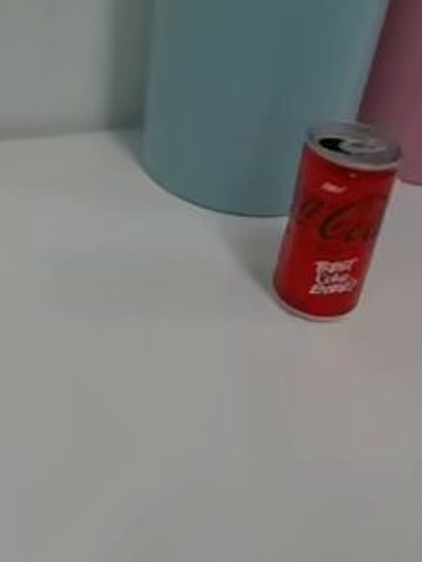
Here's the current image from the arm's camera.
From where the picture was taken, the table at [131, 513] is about 30.9 cm away.
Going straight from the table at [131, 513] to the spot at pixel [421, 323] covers 21.2 cm.
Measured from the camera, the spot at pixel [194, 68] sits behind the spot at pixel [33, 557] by 17.7 cm.
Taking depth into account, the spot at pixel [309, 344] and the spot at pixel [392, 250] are 13.0 cm apart.
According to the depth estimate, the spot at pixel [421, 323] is 43.8 cm from the camera.
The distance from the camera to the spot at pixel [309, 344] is 41.1 cm.
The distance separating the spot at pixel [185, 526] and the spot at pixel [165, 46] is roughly 30.1 cm.
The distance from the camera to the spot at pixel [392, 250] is 50.6 cm.
